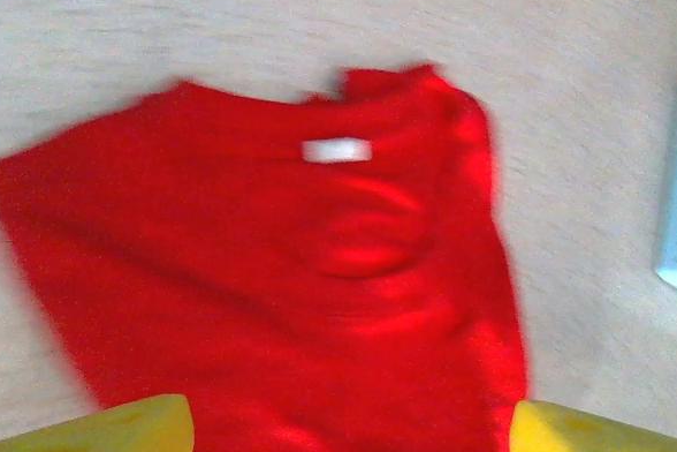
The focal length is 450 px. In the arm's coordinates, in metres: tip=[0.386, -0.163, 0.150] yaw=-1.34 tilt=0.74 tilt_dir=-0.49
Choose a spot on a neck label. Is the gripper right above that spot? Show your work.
Neck label: pixel (336, 150)
Spot straight below the gripper: (211, 349)
Offset right in the image ≈ 0.062 m
Offset up in the image ≈ 0.098 m
Image right, in the arm's axes = (cos(yaw), sin(yaw)) = (cos(-1.34), sin(-1.34)) = (0.229, -0.973)
Image up, in the arm's axes = (-sin(yaw), cos(yaw)) = (0.973, 0.229)
Move = offset right * image right + offset up * image up = 0.062 * (0.229, -0.973) + 0.098 * (0.973, 0.229) = (0.110, -0.038) m
New position = tip + move = (0.386, -0.163) + (0.110, -0.038) = (0.496, -0.201) m
Length of the move = sqrt(0.110^2 + (-0.038)^2) = 0.116 m
Lined up (within 0.02 m)? 0.116 >= 0.02, so no
